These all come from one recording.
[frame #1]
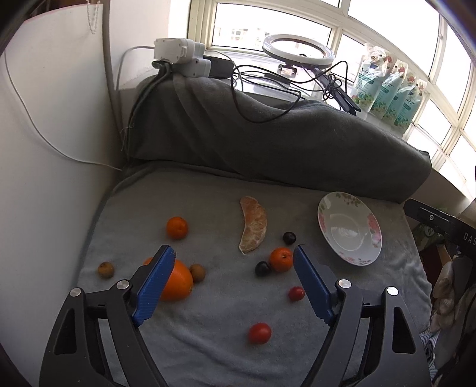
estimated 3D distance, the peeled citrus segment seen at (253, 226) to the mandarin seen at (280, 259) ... 2.9 inches
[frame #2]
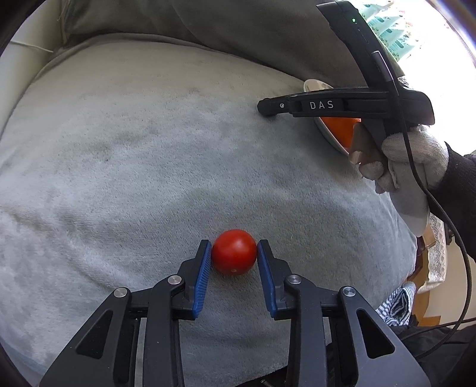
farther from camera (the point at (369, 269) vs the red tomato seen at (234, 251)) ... the point at (369, 269)
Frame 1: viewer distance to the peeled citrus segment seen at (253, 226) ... 12.0 inches
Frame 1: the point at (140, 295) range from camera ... 2.5 inches
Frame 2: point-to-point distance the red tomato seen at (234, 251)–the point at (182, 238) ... 1.7 inches
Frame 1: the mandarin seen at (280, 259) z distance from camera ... 10.1 inches
